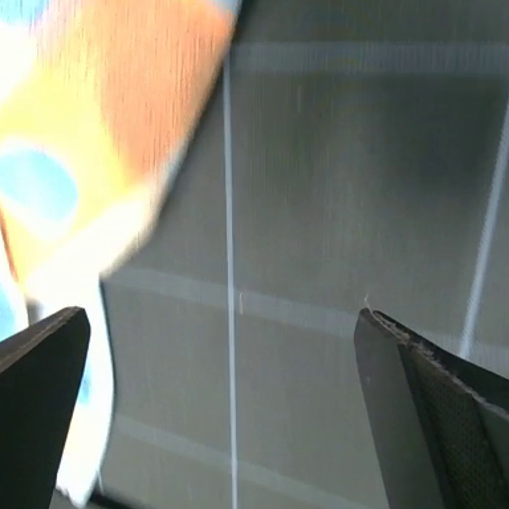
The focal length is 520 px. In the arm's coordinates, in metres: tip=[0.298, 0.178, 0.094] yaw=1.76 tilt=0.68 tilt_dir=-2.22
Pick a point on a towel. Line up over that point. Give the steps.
Towel: pixel (77, 52)
Going straight down, the gripper lands at: (314, 240)
Offset right in the picture ~ -0.087 m
Offset up in the picture ~ 0.071 m
Picture right, in the arm's axes = (cos(yaw), sin(yaw)) = (cos(1.76), sin(1.76)) = (-0.188, 0.982)
Picture up, in the arm's axes = (-sin(yaw), cos(yaw)) = (-0.982, -0.188)
Move = offset right * picture right + offset up * picture up = -0.087 * (-0.188, 0.982) + 0.071 * (-0.982, -0.188) = (-0.053, -0.099) m
New position = tip + move = (0.298, 0.178) + (-0.053, -0.099) = (0.245, 0.079) m
Length of the move = sqrt((-0.053)**2 + (-0.099)**2) = 0.112 m
Lined up before the move (within 0.02 m)? 0.112 >= 0.02, so no
